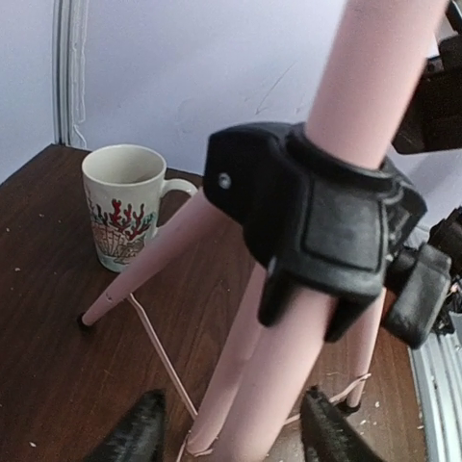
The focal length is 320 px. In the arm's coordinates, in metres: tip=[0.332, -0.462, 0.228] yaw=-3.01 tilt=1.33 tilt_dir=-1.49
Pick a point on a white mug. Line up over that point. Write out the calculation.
White mug: pixel (126, 187)
Spot straight below the gripper: (233, 405)
Gap right in the image ~ -0.095 m
Gap up in the image ~ 0.226 m
Image right, in the arm's axes = (cos(yaw), sin(yaw)) = (cos(-3.01), sin(-3.01)) = (-0.991, -0.131)
Image up, in the arm's axes = (-sin(yaw), cos(yaw)) = (0.131, -0.991)
Move = gap right * image right + gap up * image up = -0.095 * (-0.991, -0.131) + 0.226 * (0.131, -0.991) = (0.124, -0.212) m
Target = tip + move = (0.332, -0.462) + (0.124, -0.212) = (0.456, -0.674) m
Length of the move = sqrt(0.124**2 + (-0.212)**2) = 0.246 m
Lined up to begin with (within 0.02 m)? 0.246 >= 0.02, so no
